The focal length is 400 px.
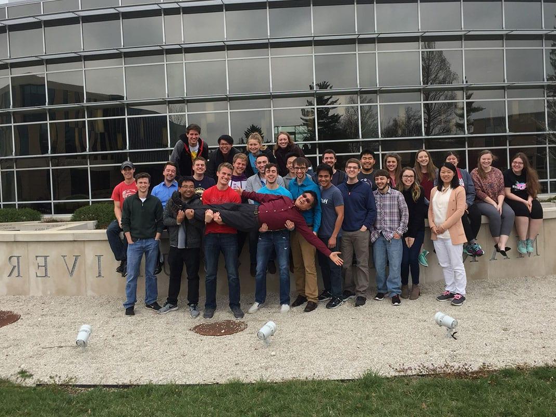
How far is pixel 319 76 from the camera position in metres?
17.2

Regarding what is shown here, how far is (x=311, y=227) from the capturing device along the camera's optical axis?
5.78m

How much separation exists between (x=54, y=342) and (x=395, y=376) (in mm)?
3894

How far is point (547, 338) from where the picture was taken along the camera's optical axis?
177 inches

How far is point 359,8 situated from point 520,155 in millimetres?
13075

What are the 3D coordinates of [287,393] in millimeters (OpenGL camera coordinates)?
(77, -1534, -3359)

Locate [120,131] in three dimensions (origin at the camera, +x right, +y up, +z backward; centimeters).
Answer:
(-688, 337, -1747)

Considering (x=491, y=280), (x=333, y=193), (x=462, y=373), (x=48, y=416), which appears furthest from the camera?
(x=491, y=280)

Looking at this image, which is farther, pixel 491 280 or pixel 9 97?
pixel 9 97

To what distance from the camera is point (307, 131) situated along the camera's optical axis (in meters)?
17.2

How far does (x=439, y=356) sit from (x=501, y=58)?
57.9ft

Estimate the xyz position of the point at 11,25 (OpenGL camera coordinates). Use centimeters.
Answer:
(-1194, 821, -1790)

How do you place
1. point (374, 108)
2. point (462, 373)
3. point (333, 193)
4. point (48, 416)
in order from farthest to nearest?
point (374, 108) > point (333, 193) > point (462, 373) > point (48, 416)

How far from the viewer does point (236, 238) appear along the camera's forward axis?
18.6 ft

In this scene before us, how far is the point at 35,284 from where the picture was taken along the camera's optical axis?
6.80 m

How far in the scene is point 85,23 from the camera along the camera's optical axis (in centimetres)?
1755

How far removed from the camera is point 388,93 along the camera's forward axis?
17.3m

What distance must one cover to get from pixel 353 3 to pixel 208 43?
636cm

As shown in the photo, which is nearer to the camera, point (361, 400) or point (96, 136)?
point (361, 400)

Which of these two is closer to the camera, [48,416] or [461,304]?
[48,416]

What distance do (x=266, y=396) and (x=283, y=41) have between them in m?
16.1

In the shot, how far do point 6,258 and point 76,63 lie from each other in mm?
13710

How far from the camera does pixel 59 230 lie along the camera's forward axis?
303 inches
